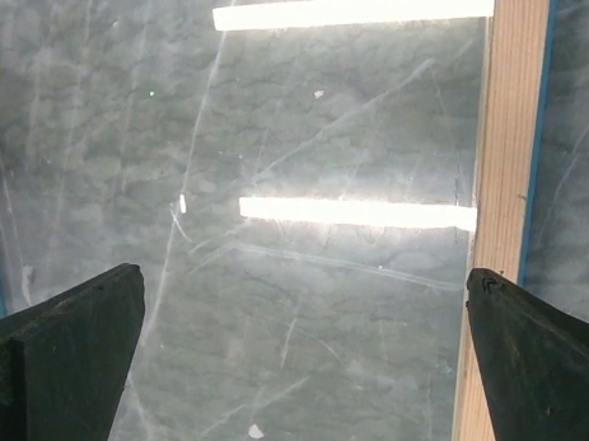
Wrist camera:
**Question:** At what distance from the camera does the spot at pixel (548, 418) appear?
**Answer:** ~0.09 meters

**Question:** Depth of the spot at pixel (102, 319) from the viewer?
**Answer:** ~0.12 meters

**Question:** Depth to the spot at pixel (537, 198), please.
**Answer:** ~0.18 meters

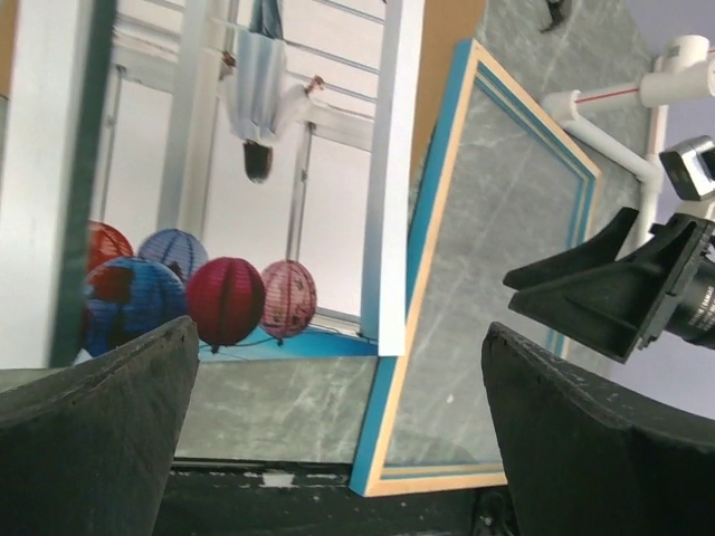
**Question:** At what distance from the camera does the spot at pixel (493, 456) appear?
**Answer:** ~0.59 meters

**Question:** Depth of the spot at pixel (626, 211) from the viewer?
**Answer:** ~0.40 meters

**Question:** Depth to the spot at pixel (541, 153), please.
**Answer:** ~0.61 meters

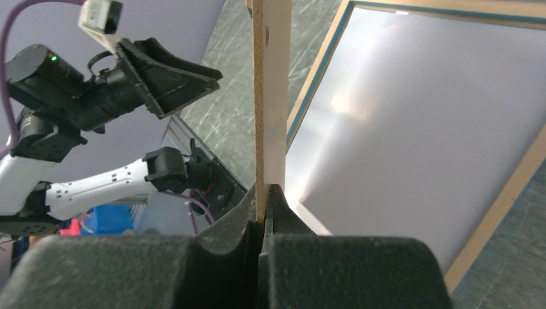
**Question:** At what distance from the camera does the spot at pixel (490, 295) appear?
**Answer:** ~0.30 meters

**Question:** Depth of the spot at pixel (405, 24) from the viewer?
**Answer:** ~0.40 meters

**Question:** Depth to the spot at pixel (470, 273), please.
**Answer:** ~0.31 meters

